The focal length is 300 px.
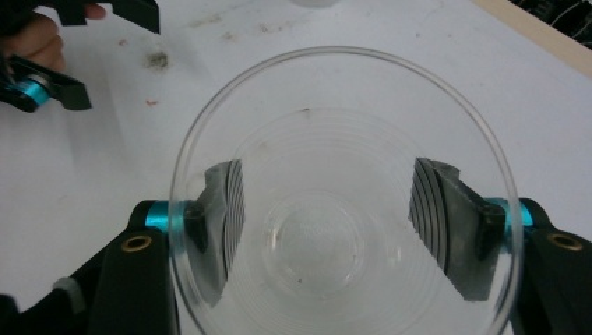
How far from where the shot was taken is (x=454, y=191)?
0.07 metres

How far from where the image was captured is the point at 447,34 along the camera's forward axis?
0.31 m

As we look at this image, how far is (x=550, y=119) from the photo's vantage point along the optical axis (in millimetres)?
253

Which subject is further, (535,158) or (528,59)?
(528,59)

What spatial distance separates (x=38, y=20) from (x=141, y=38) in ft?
0.32

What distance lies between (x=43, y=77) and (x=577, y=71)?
0.42 m

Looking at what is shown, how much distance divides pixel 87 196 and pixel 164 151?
63 millimetres

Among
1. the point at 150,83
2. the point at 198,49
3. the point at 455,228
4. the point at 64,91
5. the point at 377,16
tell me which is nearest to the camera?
the point at 455,228

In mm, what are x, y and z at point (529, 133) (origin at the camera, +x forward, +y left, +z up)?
(246, -191, 27)

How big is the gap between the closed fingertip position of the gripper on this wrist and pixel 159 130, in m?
0.19

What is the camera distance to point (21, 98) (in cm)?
17.1

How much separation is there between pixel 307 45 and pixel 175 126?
0.15 metres

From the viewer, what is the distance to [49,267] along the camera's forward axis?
19.7 centimetres

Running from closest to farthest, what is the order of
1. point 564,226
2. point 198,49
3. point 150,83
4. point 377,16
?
point 564,226 < point 150,83 < point 198,49 < point 377,16

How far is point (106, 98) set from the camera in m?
0.27

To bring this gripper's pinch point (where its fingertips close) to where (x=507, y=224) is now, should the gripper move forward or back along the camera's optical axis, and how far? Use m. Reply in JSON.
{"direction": "back", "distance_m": 0.053}

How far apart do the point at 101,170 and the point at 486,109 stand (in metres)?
0.32

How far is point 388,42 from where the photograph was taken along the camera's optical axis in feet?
1.00

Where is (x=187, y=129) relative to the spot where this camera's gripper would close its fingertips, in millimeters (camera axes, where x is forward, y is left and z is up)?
(140, 99, 38)

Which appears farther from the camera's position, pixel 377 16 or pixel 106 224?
pixel 377 16

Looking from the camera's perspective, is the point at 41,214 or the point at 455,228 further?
the point at 41,214

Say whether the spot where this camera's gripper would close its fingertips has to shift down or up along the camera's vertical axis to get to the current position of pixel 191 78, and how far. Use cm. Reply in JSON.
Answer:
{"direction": "up", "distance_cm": 8.9}

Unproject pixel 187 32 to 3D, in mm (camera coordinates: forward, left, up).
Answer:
(318, 114, 141)

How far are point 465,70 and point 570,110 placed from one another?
0.09m

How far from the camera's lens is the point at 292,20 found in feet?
1.07

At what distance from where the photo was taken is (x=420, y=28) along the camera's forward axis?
12.45 inches

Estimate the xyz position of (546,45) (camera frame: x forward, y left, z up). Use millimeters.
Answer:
(331, -275, 134)
